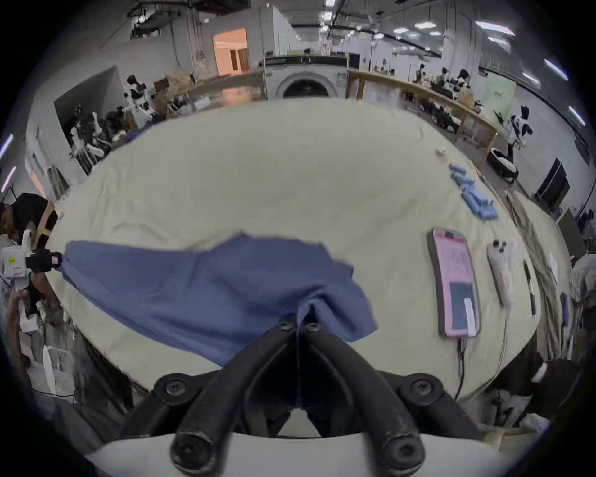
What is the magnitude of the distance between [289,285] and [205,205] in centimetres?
19.8

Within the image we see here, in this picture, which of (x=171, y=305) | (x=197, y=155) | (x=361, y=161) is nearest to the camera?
(x=171, y=305)

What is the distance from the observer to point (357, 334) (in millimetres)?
148

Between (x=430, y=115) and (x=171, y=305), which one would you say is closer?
(x=171, y=305)

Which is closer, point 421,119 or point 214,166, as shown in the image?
point 214,166

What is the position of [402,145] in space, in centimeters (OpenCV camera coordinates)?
(28.9, -25.7, 39.0)

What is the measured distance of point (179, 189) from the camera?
0.298m

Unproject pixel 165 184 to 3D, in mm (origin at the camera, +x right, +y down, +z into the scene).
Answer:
(-298, -122, 315)

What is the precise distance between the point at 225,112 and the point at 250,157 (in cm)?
55.5

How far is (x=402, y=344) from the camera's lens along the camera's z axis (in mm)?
146

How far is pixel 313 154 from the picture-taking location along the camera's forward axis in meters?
0.343

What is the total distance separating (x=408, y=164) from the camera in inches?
13.21

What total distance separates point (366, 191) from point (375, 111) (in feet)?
1.907

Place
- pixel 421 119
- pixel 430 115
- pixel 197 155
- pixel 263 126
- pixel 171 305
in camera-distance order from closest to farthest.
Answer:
pixel 171 305 → pixel 197 155 → pixel 263 126 → pixel 421 119 → pixel 430 115

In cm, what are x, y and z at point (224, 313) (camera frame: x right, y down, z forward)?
(-8.3, 8.4, 17.8)

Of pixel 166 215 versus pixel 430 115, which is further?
pixel 430 115

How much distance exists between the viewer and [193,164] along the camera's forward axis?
0.351m

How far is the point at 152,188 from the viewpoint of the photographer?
314mm

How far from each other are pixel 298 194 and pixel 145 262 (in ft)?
0.913

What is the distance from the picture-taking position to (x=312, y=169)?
0.312 m

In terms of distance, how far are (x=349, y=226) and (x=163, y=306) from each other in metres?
0.270

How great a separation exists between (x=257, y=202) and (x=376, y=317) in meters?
0.224

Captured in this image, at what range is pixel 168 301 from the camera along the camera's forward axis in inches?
6.97
